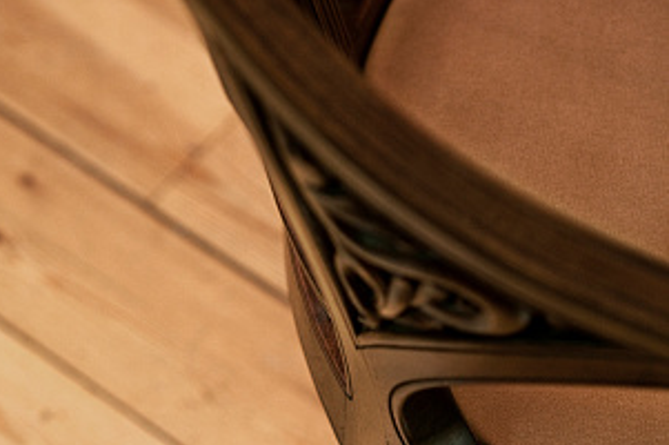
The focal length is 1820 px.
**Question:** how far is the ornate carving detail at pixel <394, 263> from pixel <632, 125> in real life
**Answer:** 39.8 cm.

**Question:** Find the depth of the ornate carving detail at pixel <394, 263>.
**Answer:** 102.9 cm.

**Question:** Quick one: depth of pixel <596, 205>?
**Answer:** 132.5 cm.

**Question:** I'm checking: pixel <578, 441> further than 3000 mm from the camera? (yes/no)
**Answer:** No.

